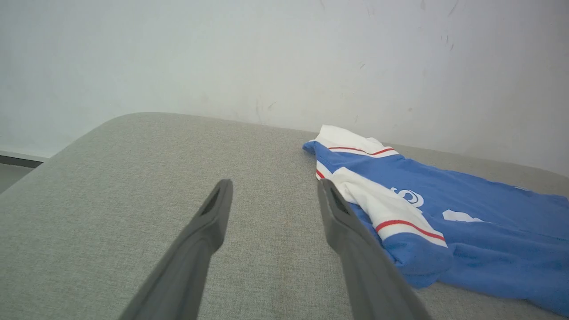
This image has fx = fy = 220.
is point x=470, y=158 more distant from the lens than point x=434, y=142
Nope.
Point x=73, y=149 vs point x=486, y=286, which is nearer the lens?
Point x=486, y=286.
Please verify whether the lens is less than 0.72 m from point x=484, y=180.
Yep.
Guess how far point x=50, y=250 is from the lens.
About 0.194 m.
